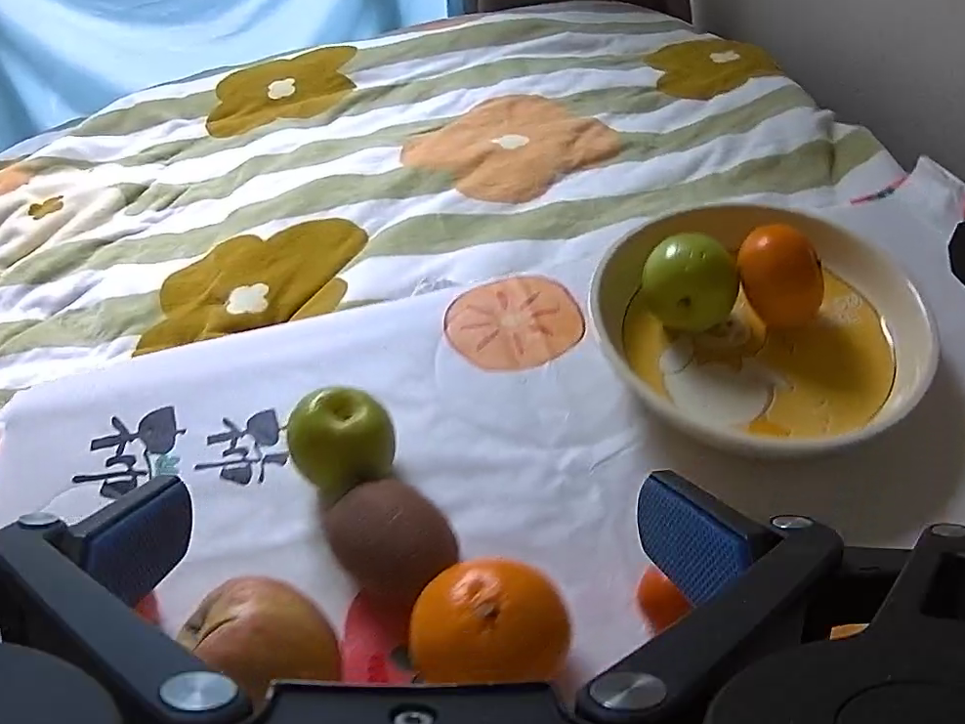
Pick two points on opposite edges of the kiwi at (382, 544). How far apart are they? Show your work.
Physical span ≈ 4.7 cm
Edge pixels: (349, 574), (430, 502)
Span in pixels = √((430 - 349)² + (574 - 502)²) = 108 px
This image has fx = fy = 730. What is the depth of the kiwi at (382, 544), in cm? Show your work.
Depth = focal length · physical span / span in pixels = 730 · 4.7 / 108 = 31.8 cm
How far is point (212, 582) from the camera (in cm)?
32.6
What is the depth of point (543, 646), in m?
0.243
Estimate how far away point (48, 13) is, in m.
1.401
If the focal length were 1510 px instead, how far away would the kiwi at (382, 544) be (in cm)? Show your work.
Depth = focal length · physical span / span in pixels = 1510 · 4.7 / 108 = 65.7 cm
